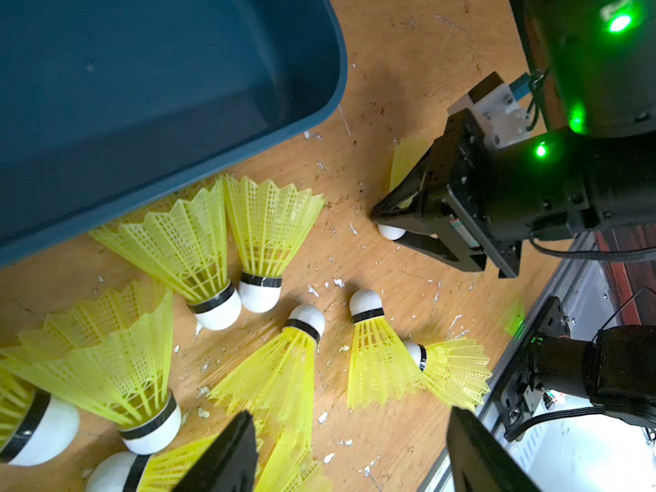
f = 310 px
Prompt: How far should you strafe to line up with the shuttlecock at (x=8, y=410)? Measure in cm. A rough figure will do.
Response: left: 14 centimetres

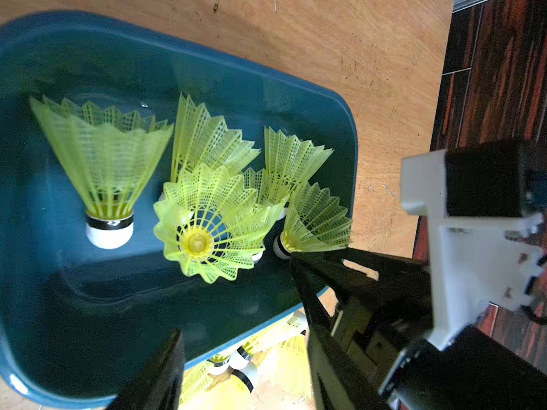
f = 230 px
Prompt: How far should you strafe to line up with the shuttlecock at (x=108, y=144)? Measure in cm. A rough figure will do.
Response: left: 7 centimetres

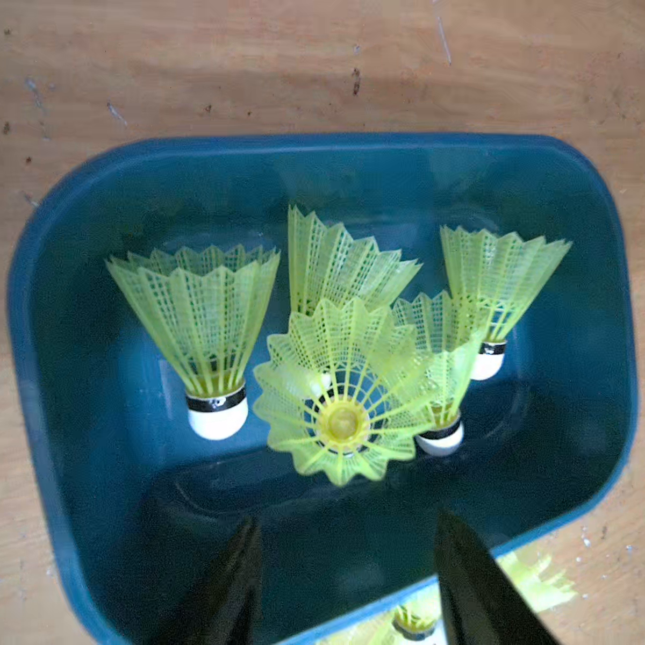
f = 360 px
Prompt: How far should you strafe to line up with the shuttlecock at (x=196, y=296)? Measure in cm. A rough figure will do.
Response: left: 5 centimetres

